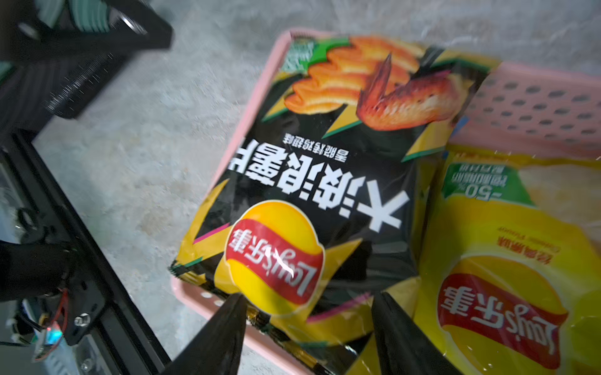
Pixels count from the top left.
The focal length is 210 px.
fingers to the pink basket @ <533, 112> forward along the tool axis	123 millimetres
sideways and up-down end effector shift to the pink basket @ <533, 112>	right: 190 millimetres / up: 60 millimetres
